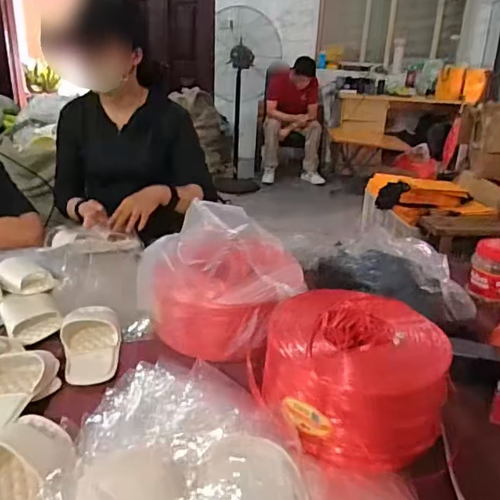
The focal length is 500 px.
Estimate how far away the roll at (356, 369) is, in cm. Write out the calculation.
Endpoints: (262, 379), (448, 379)
Physical size ≈ 28.3 cm
Apparent size = 448 - 262 = 186 px
Depth = focal length × physical size / apparent size = 500 × 28.3 / 186 = 76.1 cm
